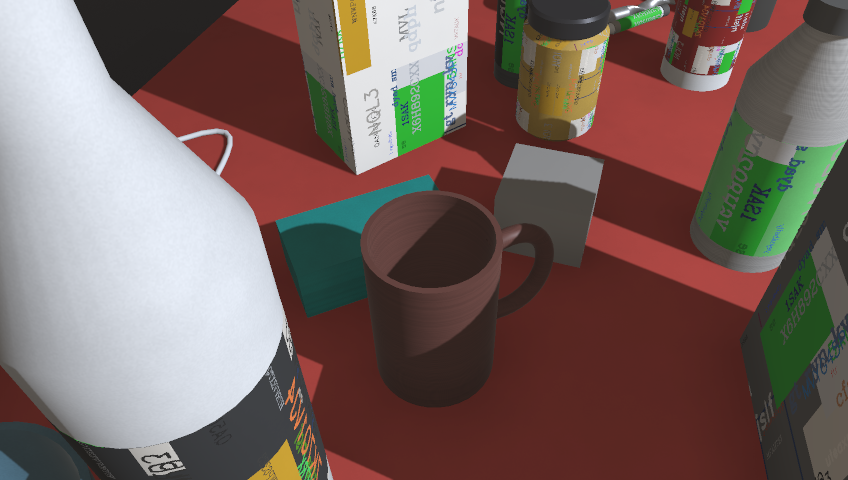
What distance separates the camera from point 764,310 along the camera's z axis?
0.348 metres

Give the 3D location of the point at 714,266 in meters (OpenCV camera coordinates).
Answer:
(0.183, 0.017, 0.420)

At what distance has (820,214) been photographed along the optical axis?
0.295 meters

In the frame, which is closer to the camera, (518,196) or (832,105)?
(832,105)

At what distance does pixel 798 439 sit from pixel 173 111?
1.621 ft

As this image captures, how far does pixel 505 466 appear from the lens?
13.11 inches

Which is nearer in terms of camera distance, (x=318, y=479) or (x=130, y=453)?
(x=130, y=453)

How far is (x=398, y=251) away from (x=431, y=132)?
18.0 centimetres

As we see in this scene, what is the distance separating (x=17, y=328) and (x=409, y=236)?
0.214 metres

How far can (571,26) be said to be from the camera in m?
0.438

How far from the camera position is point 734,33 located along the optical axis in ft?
1.691

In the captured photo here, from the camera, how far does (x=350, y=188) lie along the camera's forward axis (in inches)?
18.91

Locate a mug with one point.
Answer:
(449,322)

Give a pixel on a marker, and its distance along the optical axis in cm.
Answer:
(639, 18), 61.9 cm

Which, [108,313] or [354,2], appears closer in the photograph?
[108,313]

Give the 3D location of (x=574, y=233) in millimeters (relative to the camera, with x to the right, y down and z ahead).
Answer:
(91, -4, 403)

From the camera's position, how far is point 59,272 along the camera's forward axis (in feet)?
0.482

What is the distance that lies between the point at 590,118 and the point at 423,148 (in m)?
0.128

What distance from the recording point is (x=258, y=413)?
0.203 m
